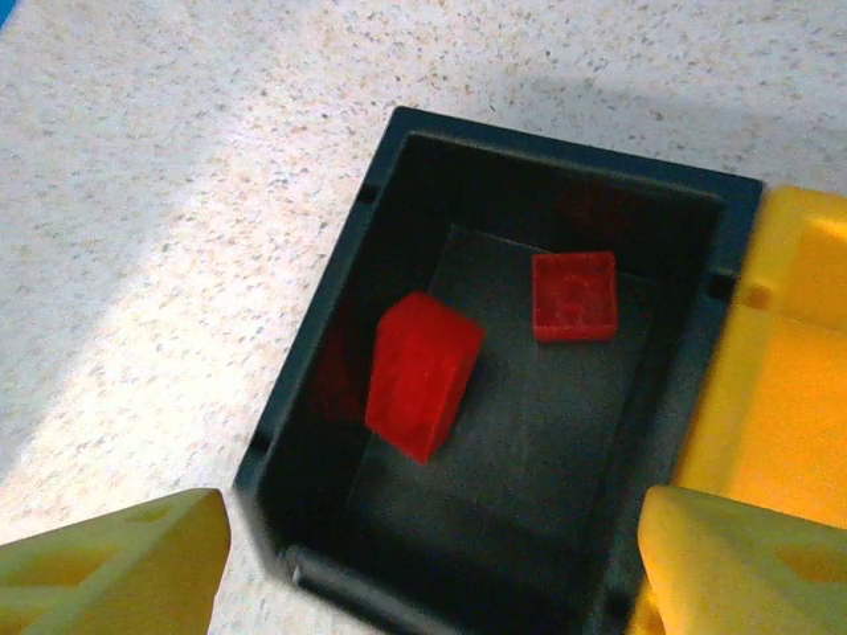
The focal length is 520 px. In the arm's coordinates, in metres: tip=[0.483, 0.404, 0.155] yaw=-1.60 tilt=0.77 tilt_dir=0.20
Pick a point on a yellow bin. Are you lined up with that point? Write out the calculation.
Yellow bin: pixel (781, 397)
Going straight down, the gripper lands at: (502, 493)
Gap right in the picture ≈ 0.110 m
Gap up in the picture ≈ 0.034 m
Picture right, in the arm's axes = (cos(yaw), sin(yaw)) = (cos(-1.60), sin(-1.60)) = (-0.029, -1.000)
Picture up, in the arm's axes = (-sin(yaw), cos(yaw)) = (1.000, -0.029)
Move = gap right × picture right + gap up × picture up = 0.110 × (-0.029, -1.000) + 0.034 × (1.000, -0.029) = (0.031, -0.111) m
Goal = tip + move = (0.483, 0.404) + (0.031, -0.111) = (0.514, 0.293) m
Distance to move = √(0.031² + (-0.111)²) = 0.115 m
Lined up (within 0.02 m)? 0.115 ≥ 0.02, so no
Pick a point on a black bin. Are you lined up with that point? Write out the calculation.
Black bin: pixel (315, 371)
Going straight down, the gripper lands at: (502, 493)
Gap right in the picture ≈ -0.052 m
Gap up in the picture ≈ 0.041 m
Picture right, in the arm's axes = (cos(yaw), sin(yaw)) = (cos(-1.60), sin(-1.60)) = (-0.029, -1.000)
Picture up, in the arm's axes = (-sin(yaw), cos(yaw)) = (1.000, -0.029)
Move = gap right × picture right + gap up × picture up = -0.052 × (-0.029, -1.000) + 0.041 × (1.000, -0.029) = (0.043, 0.051) m
Goal = tip + move = (0.483, 0.404) + (0.043, 0.051) = (0.526, 0.455) m
Distance to move = √(0.043² + 0.051²) = 0.067 m
Lined up (within 0.02 m)? 0.067 ≥ 0.02, so no
